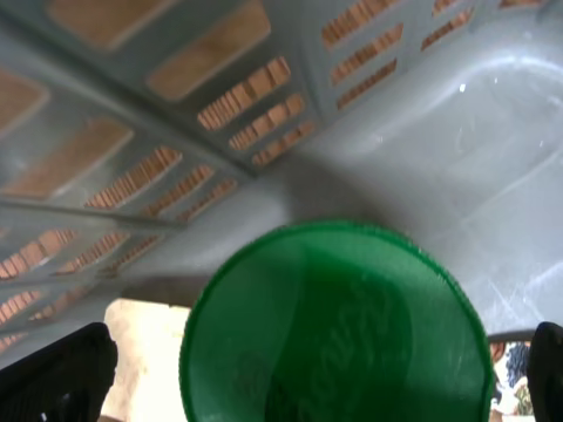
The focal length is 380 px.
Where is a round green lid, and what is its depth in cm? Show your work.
Location: (336, 334)
Opposite edges: (188, 321), (479, 321)
Size in the image = 479 - 188 = 291 px
Actual size: about 6.2 cm
Depth = focal length * actual size / size in the image = 380 * 6.2 / 291 = 8.1 cm
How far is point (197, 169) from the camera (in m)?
0.12
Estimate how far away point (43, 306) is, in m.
0.14
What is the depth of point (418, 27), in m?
0.12
